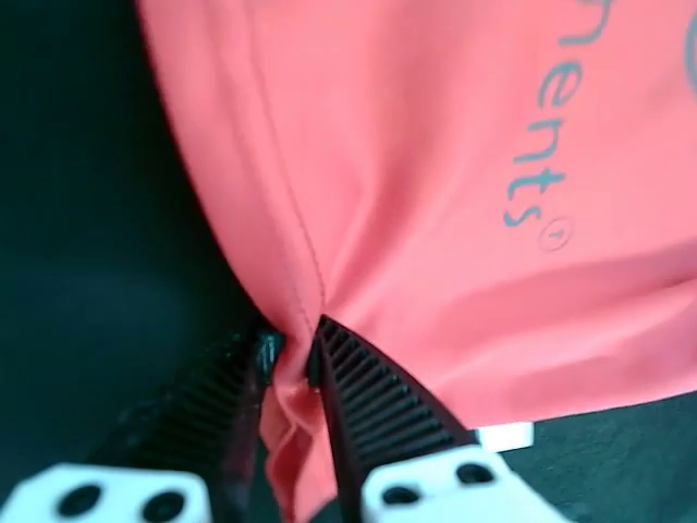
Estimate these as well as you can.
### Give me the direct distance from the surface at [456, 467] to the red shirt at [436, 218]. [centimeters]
7.6 centimetres.

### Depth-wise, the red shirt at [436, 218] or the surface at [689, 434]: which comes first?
The red shirt at [436, 218].

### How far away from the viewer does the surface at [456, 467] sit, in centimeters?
7.7 centimetres.

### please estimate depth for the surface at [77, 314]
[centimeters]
12.4 centimetres.

